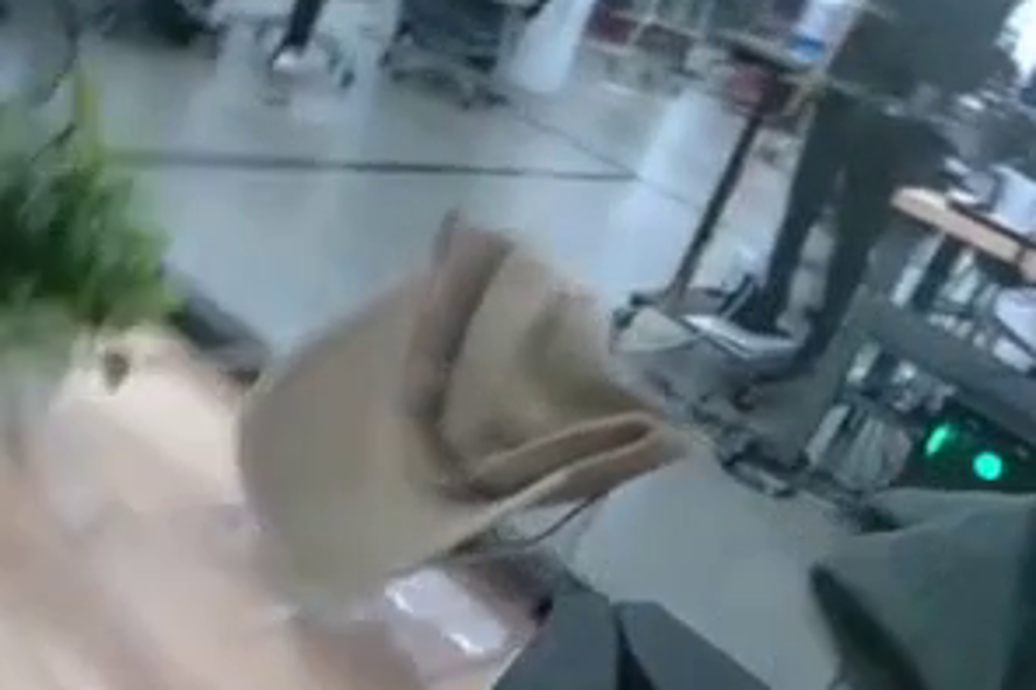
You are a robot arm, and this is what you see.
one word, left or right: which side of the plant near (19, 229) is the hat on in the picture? right
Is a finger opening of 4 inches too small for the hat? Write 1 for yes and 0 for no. 1
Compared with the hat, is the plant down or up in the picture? up
